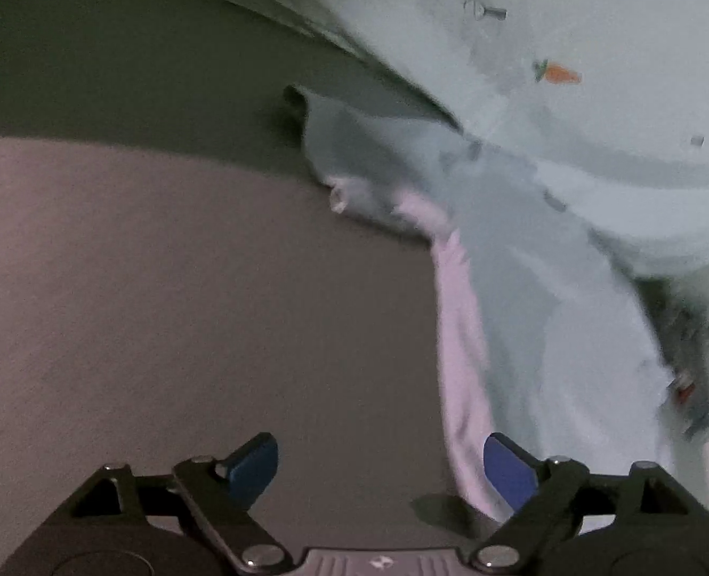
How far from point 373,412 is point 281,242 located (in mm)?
102

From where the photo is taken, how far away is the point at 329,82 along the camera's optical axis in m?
0.345

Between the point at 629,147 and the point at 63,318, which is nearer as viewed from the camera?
the point at 63,318

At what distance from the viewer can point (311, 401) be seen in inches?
6.98

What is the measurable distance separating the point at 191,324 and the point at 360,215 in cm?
13.5

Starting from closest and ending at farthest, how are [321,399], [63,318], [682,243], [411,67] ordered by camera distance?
[63,318] < [321,399] < [411,67] < [682,243]

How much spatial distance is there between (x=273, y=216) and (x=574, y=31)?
435 mm

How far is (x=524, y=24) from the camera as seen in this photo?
0.362 m

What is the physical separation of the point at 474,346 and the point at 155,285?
20.1cm

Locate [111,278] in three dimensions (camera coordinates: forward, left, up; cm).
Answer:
(15.3, 10.7, 0.8)

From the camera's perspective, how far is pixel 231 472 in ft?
0.304

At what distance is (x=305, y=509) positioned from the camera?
0.488 ft

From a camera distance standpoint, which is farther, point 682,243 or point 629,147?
point 682,243

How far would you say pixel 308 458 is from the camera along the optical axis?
0.532ft

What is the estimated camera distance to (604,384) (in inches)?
15.29

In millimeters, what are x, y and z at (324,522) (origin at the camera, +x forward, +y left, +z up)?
(149, 14, -100)

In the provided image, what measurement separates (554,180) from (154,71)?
56.4cm

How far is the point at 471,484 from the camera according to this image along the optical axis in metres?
0.202

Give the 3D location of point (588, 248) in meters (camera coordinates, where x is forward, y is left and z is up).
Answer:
(0.577, -0.383, 0.076)

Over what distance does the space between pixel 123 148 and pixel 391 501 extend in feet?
0.777

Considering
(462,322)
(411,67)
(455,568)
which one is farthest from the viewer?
(411,67)

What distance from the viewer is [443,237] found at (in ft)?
0.988

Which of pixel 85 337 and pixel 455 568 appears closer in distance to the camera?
pixel 455 568
